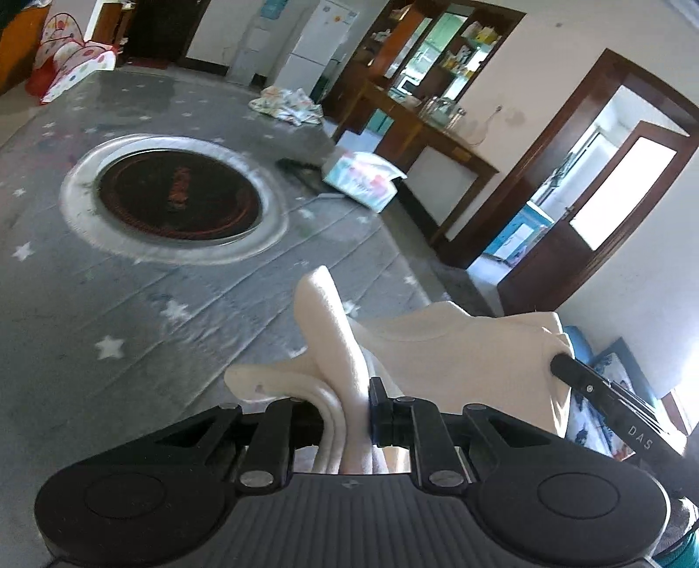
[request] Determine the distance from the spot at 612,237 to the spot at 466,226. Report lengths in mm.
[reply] About 1043 mm, straight-line.
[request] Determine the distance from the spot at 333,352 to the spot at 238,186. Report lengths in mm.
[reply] About 399 mm, straight-line.
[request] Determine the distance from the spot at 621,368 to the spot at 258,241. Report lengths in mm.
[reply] About 1578 mm, straight-line.
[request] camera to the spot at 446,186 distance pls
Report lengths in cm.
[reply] 227 cm.
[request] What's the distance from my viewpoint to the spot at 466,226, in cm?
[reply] Somewhere near 213 cm.
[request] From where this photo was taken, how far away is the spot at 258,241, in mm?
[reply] About 367 mm from the camera.
